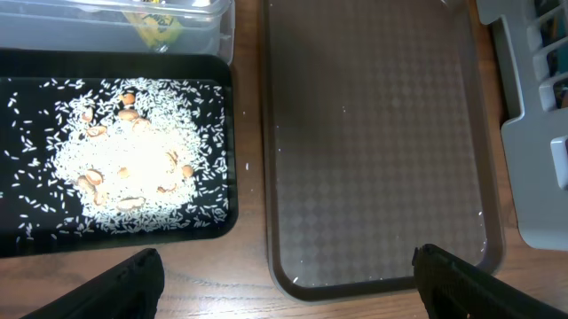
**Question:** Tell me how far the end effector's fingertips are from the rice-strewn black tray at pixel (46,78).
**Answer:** ~0.341 m

